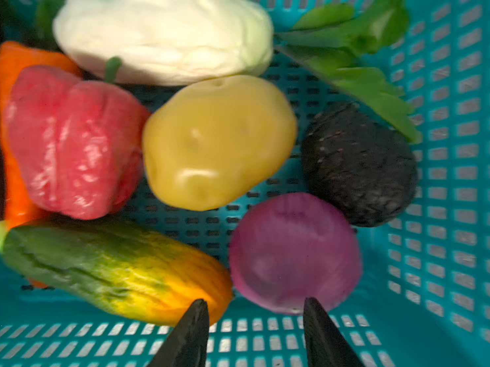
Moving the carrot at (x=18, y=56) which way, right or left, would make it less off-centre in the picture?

right

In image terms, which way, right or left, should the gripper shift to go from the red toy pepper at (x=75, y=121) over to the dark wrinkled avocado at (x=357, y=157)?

right

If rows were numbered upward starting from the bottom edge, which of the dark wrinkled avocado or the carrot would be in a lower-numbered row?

the dark wrinkled avocado

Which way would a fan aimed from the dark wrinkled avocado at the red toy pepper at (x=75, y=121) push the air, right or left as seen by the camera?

left

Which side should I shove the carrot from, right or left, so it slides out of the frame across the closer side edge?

right

